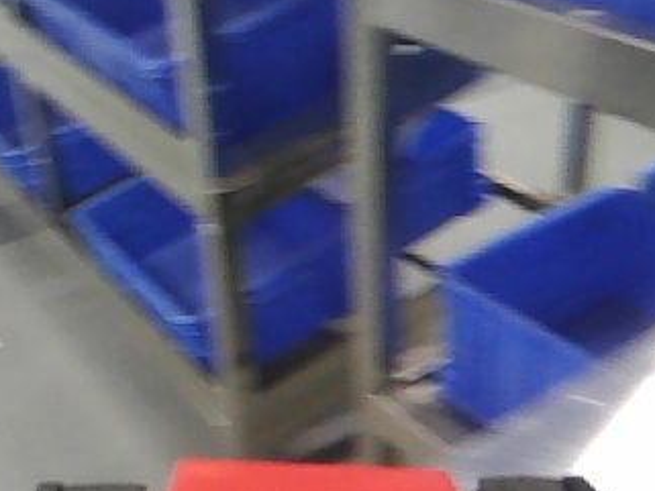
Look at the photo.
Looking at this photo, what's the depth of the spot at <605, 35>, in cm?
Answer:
71.8 centimeters
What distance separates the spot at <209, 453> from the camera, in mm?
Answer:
1590 millimeters
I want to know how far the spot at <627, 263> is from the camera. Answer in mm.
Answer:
1250 millimeters
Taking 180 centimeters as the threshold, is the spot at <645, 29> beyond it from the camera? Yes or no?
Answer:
No
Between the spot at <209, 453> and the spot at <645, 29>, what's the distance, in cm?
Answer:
107.5 centimeters
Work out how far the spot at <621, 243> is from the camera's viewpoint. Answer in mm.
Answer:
1242 millimeters
